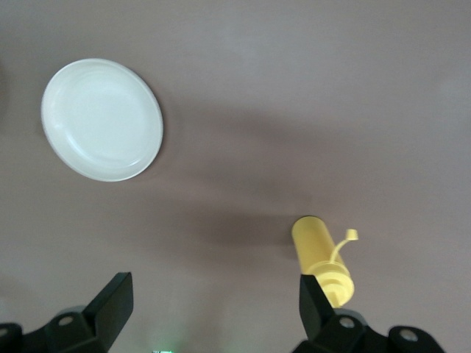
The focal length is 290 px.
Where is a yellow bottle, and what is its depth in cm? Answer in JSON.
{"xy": [319, 259], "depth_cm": 38.8}
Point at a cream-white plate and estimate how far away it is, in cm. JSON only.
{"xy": [101, 115], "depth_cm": 48.0}
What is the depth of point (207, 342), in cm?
64.5
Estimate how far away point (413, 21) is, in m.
0.419
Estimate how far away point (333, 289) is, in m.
0.371
